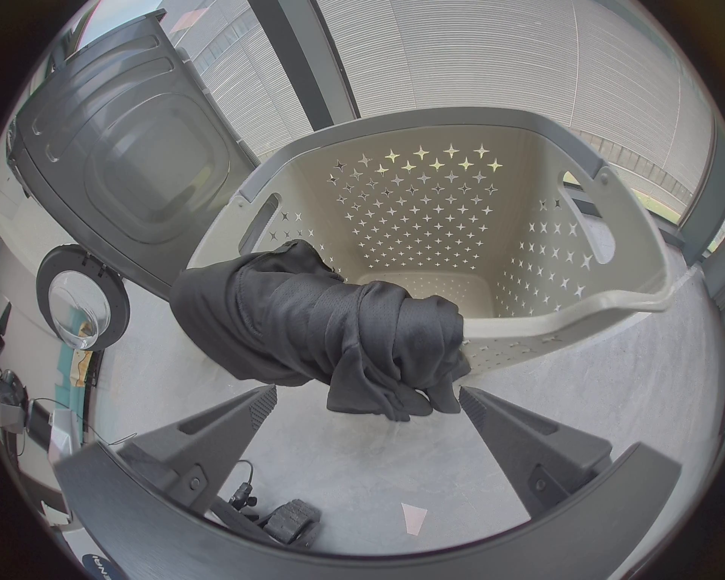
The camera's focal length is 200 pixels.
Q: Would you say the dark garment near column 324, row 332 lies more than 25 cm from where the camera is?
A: no
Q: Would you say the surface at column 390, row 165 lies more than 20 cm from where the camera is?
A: yes
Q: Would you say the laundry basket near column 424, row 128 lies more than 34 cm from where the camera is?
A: no
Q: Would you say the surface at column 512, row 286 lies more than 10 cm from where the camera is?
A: yes
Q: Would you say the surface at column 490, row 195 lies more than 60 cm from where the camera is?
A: no
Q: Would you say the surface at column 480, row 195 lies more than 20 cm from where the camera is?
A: yes
